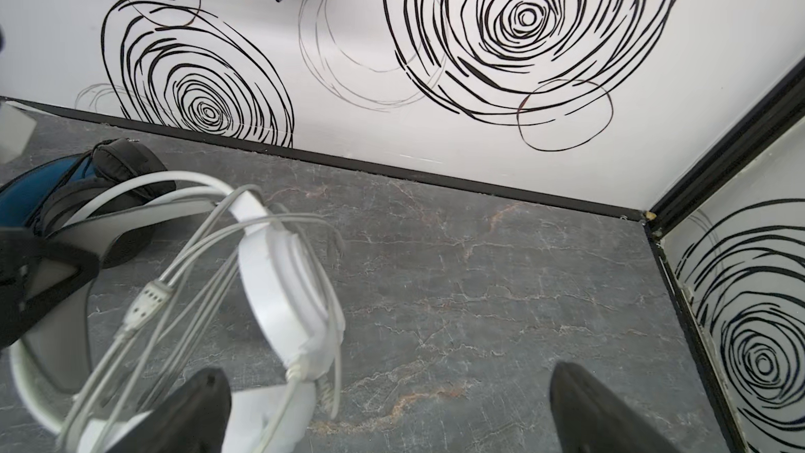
For alignment with the white plastic over-ear headset at (295,305), the direction of travel is left.
In the gripper's forward direction, the gap from the tips to the white plastic over-ear headset at (295,305) measures 8.2 cm.
